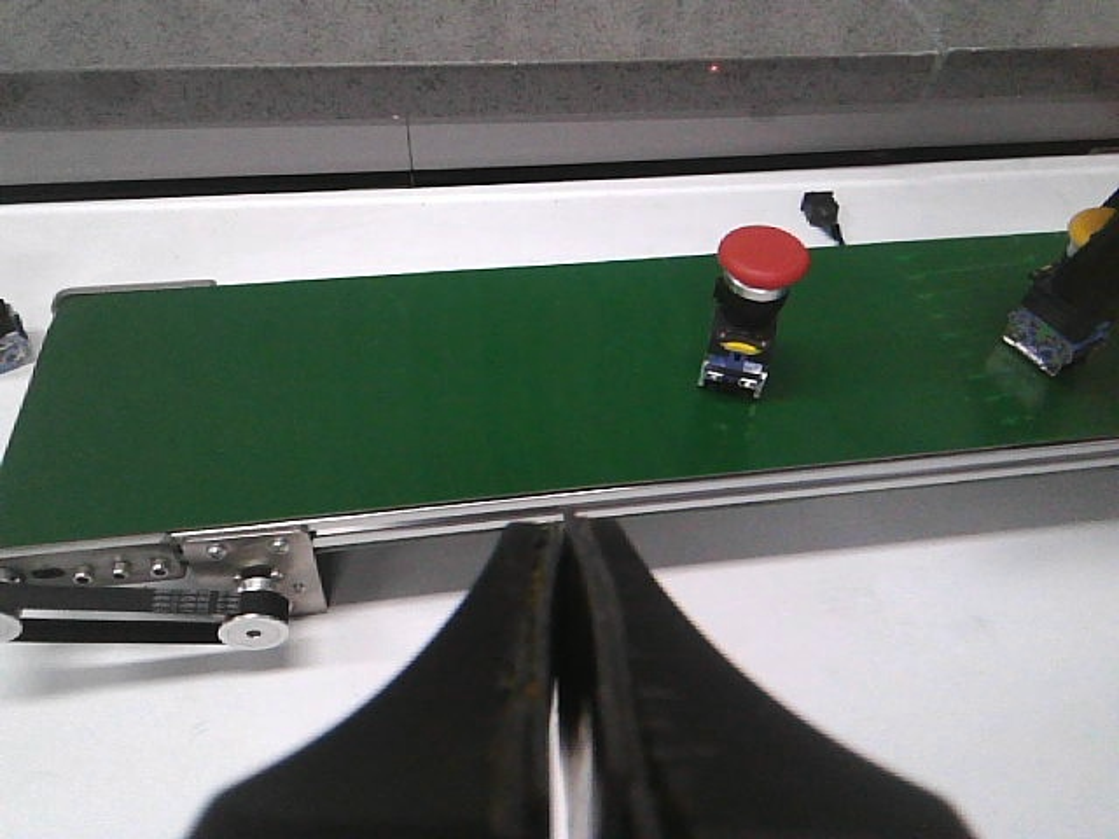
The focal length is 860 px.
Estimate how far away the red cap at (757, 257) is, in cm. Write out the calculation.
True span ≈ 3.6 cm
Opposite edges: (719, 257), (808, 257)
Span in pixels = 808 − 719 = 89 px
Distance = focal length × true span / span in pixels = 860 × 3.6 / 89 = 34.8 cm
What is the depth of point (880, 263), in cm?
47.5
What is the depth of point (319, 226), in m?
0.590
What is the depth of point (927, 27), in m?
0.618
